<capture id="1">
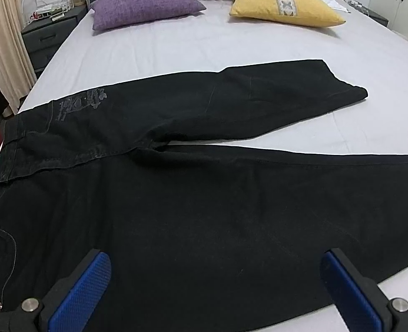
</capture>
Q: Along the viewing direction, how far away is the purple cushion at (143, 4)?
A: 81.0cm.
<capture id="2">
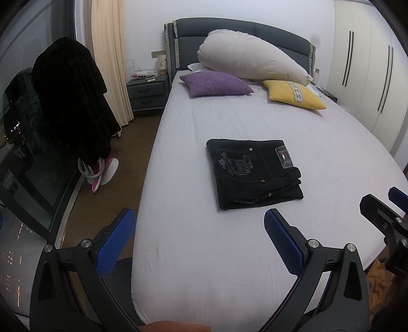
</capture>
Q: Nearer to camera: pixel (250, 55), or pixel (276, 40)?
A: Pixel (250, 55).
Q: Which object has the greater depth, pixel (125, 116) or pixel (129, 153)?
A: Pixel (125, 116).
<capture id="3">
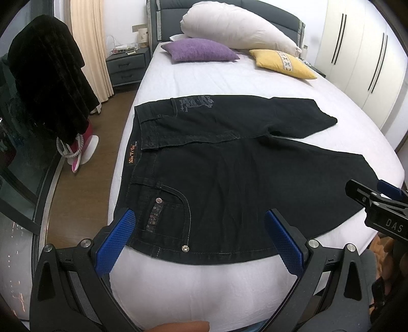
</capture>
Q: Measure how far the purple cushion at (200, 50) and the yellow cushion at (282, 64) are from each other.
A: 51.5cm.
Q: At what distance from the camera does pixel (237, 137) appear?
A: 34.3cm.
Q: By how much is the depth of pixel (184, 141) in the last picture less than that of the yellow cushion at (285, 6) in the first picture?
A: 46.3cm.
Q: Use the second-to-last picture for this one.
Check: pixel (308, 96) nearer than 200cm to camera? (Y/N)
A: Y.
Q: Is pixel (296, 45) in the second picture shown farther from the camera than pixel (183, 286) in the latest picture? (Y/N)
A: Y.
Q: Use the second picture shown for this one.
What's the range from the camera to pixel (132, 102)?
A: 159.8cm.
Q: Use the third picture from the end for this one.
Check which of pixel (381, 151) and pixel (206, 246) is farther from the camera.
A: Pixel (381, 151).
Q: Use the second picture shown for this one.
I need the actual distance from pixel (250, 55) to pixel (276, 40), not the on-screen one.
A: 99.3cm.
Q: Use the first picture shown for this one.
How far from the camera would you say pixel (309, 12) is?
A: 77.7cm.
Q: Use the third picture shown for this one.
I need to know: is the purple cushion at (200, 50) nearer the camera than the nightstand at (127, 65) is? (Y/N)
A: Y.
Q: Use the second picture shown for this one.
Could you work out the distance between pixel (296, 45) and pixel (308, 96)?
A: 150.3cm.
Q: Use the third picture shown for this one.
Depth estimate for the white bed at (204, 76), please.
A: 63.8cm.
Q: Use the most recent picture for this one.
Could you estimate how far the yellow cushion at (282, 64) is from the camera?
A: 75.2cm.
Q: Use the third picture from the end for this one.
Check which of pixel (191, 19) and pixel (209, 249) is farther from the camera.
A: Pixel (191, 19).
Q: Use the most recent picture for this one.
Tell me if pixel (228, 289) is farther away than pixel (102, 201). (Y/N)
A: N.
